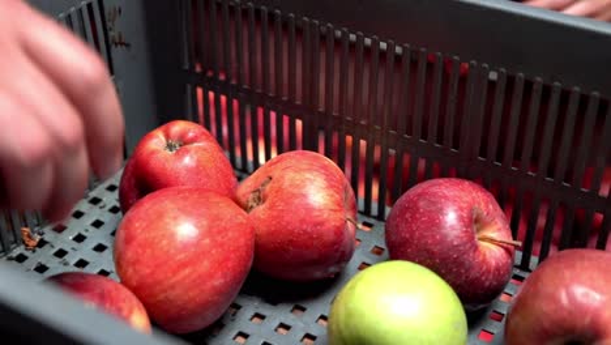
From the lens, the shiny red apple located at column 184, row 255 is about 73 centimetres away.
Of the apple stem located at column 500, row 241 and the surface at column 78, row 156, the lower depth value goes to the surface at column 78, row 156.
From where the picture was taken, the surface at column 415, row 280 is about 72 centimetres away.
